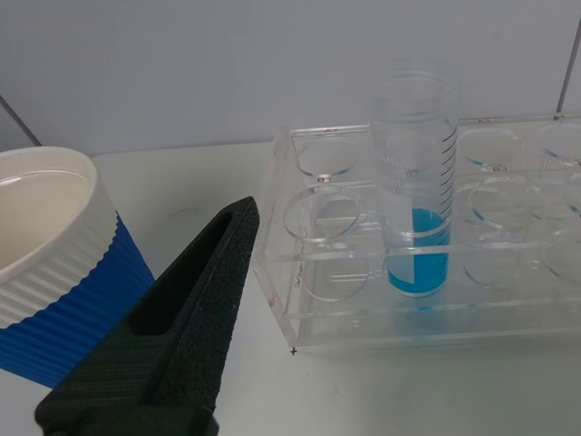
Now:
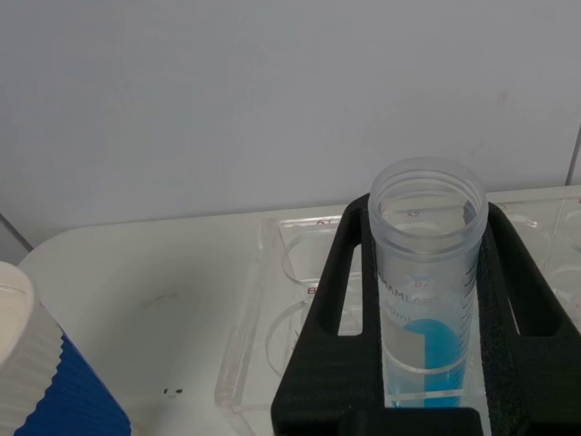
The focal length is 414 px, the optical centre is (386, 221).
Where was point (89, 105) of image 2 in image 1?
[115, 33]
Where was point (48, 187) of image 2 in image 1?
[77, 113]
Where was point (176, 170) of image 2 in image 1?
[194, 99]
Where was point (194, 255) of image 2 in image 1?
[211, 178]
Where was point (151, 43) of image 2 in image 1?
out of view
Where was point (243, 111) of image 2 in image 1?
[256, 42]
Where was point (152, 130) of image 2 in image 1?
[173, 59]
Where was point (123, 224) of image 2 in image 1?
[144, 151]
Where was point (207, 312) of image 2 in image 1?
hidden
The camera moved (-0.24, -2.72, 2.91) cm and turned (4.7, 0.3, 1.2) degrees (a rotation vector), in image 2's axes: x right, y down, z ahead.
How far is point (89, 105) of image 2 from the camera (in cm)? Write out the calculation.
In image 1: (115, 33)
Lens distortion: small
With the camera's turn undone = (115, 33) rotated by (-4.7, -0.3, -1.2) degrees = (117, 78)
Parallax in x = 117 - 89 = 28 px
Pixels from centre = 117 - 386 = -269 px
Depth = (focal length * move right - pixels from centre * move ahead) / parallax = (414 * (-0.24) - (-269) * 2.91) / 28 = (-99.36 - (-782.79)) / 28 = 683.43 / 28 = 24.4 cm
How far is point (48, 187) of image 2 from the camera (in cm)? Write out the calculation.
In image 1: (77, 113)
Lens distortion: small
With the camera's turn undone = (77, 113) rotated by (-4.7, -0.3, -1.2) degrees = (77, 155)
Parallax in y = 155 - 187 = -32 px
Pixels from centre = 155 - 221 = -66 px
Depth = (focal length * move down - pixels from centre * move ahead) / parallax = (414 * (-2.72) - (-66) * 2.91) / (-32) = (-1126.08 - (-192.06)) / (-32) = -934.02 / (-32) = 29.2 cm
